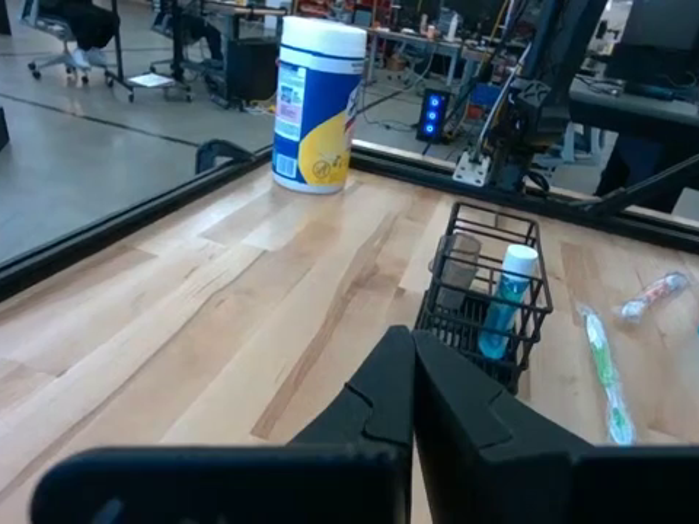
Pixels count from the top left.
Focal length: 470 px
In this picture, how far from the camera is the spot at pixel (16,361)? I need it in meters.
About 0.343 meters

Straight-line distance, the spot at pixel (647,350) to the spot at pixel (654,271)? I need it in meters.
About 0.217 meters

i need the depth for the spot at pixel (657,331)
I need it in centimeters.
About 47.5 centimeters

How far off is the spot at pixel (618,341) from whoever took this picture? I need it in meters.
About 0.449 meters

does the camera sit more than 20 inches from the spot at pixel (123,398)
No

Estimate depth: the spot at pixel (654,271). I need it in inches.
About 24.0 inches

